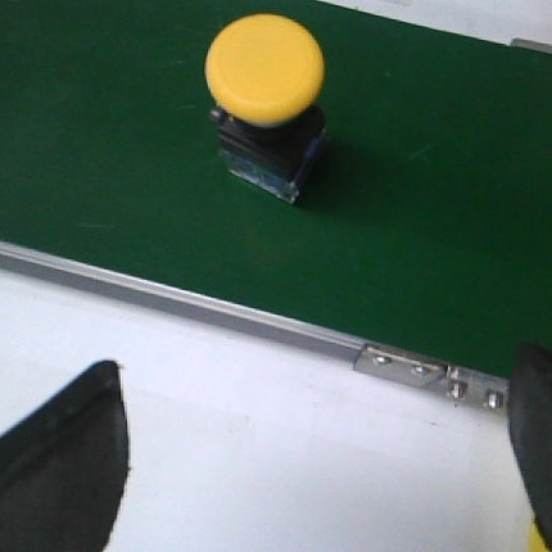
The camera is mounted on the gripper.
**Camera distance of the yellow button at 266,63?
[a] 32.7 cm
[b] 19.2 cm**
[b] 19.2 cm

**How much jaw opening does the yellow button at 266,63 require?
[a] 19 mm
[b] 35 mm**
[b] 35 mm

